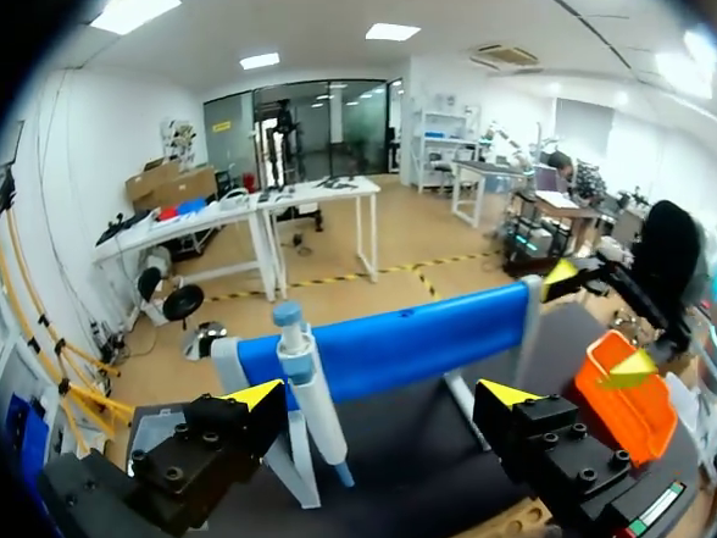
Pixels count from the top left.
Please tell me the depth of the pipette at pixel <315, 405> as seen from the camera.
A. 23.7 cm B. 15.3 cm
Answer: B
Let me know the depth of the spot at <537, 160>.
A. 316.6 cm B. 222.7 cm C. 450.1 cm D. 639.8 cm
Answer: B
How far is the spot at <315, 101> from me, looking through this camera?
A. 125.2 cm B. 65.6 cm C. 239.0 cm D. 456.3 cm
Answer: D
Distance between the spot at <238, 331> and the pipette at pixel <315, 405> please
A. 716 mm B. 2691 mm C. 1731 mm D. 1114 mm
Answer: C
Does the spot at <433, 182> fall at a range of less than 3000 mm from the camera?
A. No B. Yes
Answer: A
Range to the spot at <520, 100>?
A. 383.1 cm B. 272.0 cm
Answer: A
